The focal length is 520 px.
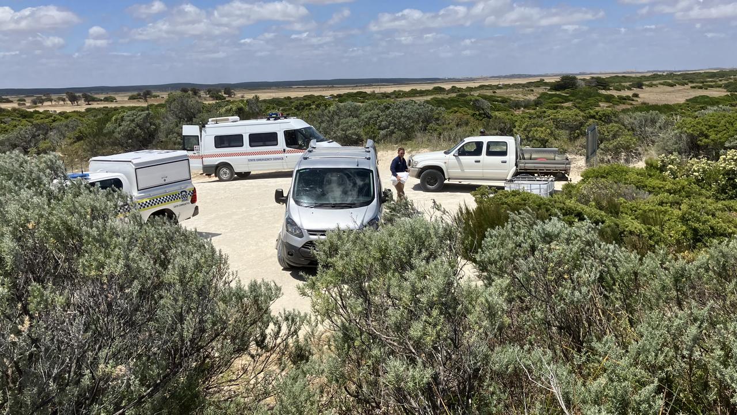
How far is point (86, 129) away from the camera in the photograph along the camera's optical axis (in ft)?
89.5

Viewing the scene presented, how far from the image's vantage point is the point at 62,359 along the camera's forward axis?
288cm

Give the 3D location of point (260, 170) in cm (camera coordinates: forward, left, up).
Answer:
(1892, 390, 134)

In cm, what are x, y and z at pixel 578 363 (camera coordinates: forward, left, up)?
(336, -135, -100)

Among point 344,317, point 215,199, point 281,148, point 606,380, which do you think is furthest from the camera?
point 281,148

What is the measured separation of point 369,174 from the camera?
30.2 ft

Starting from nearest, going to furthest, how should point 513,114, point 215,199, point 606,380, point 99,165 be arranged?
point 606,380 < point 99,165 < point 215,199 < point 513,114

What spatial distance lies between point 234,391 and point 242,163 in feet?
50.4

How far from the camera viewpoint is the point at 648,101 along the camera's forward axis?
50.3m

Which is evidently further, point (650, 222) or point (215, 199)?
point (215, 199)

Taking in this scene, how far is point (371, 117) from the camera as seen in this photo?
25703 millimetres

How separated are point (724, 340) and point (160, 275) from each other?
384cm

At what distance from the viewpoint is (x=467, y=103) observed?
43.9m

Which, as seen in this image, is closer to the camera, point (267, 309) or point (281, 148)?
point (267, 309)

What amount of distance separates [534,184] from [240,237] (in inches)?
278

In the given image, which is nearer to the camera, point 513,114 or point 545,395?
point 545,395

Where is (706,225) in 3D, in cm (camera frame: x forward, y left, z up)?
(690, -445, -23)

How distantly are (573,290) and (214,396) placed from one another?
2.92 m

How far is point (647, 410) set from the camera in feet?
9.09

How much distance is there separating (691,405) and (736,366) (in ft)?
1.48

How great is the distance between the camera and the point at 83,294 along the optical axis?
333cm

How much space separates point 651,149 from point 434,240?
16.7m

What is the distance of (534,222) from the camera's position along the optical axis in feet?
19.0
